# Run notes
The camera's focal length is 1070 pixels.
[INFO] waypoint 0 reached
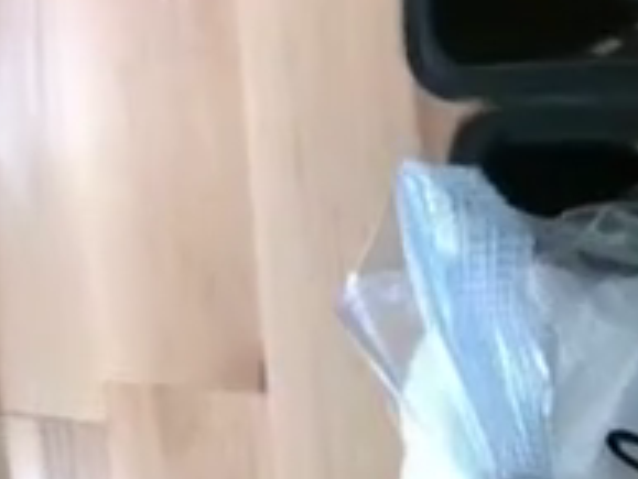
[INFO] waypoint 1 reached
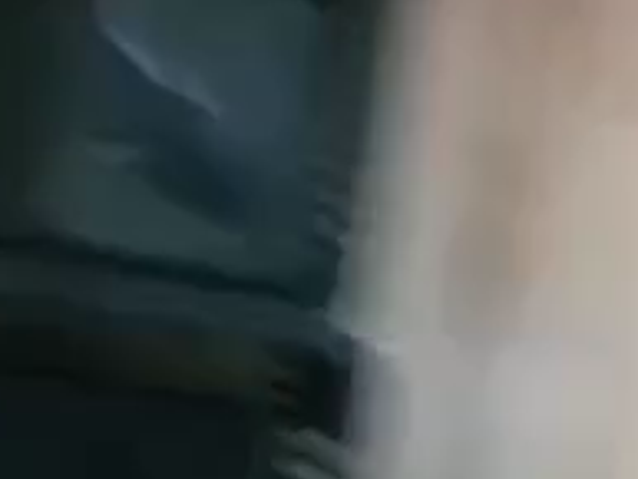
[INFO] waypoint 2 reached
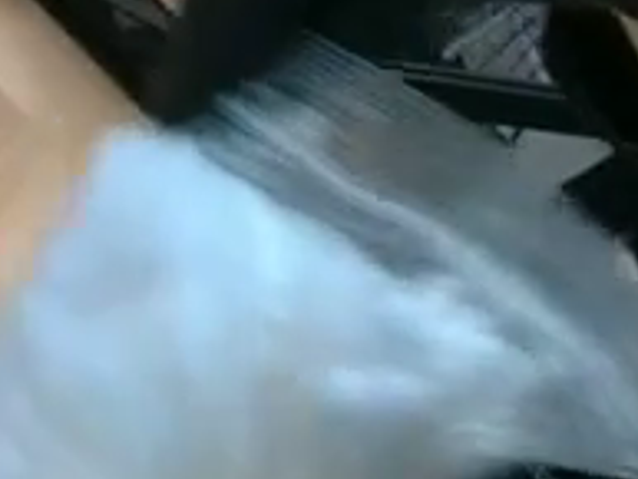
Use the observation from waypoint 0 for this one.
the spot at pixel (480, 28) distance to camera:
5.5 in
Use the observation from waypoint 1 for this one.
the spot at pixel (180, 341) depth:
10.1 in
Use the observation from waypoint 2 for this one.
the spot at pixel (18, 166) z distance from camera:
19.3 in
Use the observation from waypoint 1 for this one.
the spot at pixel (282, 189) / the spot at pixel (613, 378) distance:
3.7 in
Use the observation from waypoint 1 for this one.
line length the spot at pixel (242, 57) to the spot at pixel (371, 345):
3.1 in
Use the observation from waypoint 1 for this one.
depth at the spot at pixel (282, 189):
10.5 in
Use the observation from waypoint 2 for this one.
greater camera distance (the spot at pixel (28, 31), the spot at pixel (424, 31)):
the spot at pixel (28, 31)
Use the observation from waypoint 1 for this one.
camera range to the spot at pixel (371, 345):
10.3 in
